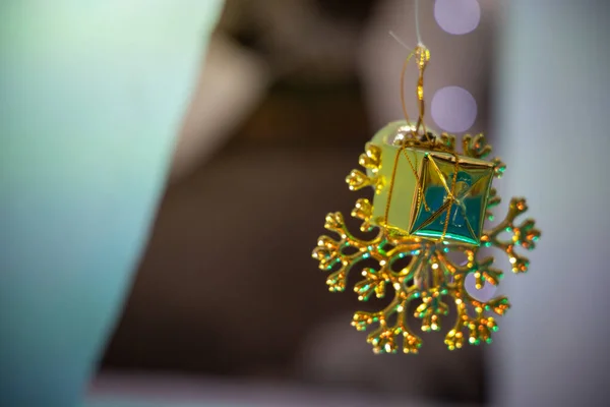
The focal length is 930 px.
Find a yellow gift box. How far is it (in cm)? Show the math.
Pixel: (429, 189)
Opposite edges: (370, 142), (482, 223)
Size in pixels = √((482 − 370)² + (223 − 142)²) = 138 px
Physical size ≈ 4.3 cm
Distance from the camera = focal length × physical size / size in pixels = 930 × 4.3 / 138 = 29.0 cm
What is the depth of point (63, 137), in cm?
41.3
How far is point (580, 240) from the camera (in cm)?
41.3
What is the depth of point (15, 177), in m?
0.412
